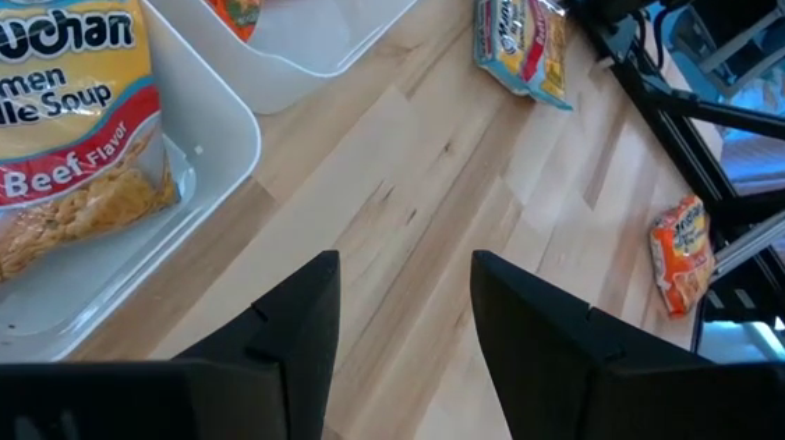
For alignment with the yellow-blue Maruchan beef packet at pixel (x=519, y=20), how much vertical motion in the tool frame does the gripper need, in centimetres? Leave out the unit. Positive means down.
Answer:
-6.5
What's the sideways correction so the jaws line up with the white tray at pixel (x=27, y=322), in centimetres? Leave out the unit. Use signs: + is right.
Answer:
-16.6
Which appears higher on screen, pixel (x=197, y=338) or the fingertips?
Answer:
the fingertips
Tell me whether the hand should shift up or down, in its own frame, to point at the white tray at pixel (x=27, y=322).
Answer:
down
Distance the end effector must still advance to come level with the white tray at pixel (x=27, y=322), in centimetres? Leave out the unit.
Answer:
7.6
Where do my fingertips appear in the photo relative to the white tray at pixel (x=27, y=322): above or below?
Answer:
above
